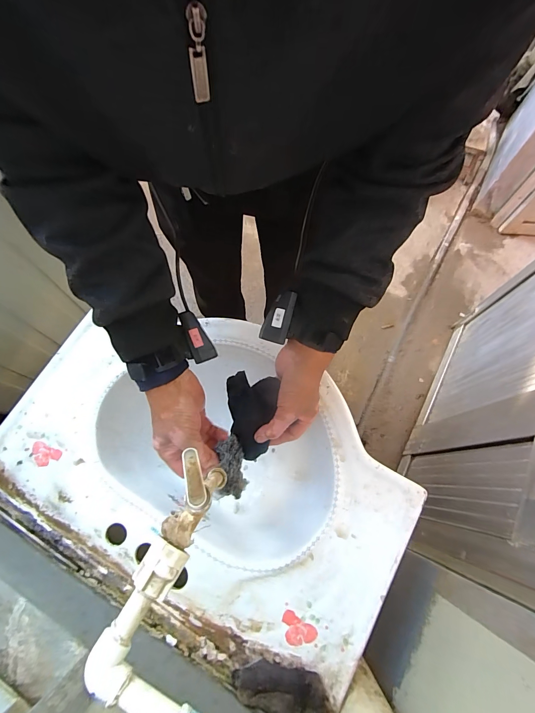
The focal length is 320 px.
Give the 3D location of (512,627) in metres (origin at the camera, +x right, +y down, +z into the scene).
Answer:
(0.262, 0.290, 0.344)

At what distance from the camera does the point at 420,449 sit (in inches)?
40.07

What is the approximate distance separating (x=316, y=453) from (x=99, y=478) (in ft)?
1.108

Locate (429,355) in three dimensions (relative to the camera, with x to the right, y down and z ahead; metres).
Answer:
(0.653, -0.005, 1.297)

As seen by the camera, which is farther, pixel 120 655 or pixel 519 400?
pixel 519 400

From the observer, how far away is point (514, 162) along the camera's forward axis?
1329 millimetres

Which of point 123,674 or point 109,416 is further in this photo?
point 109,416

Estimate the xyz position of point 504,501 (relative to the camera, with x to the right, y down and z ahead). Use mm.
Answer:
(435, 266, 592)

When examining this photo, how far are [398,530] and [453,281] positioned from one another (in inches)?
51.14

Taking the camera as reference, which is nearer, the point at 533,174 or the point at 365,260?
the point at 365,260

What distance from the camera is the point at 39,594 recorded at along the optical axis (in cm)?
36.7

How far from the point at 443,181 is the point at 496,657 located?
498 millimetres

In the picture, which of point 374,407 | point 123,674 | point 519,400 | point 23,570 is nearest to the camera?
point 123,674

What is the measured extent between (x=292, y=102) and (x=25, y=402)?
0.558m

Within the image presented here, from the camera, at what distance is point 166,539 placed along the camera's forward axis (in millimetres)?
319

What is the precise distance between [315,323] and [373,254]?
4.01 inches

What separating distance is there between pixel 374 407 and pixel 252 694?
3.263 ft

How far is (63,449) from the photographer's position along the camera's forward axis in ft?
1.654

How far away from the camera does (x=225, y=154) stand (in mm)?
252

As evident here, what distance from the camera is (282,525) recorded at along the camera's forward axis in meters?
0.529

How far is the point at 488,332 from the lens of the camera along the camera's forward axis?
40.64 inches

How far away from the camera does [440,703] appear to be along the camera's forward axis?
37.0cm

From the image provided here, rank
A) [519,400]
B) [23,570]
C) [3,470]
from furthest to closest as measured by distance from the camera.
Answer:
[519,400]
[3,470]
[23,570]
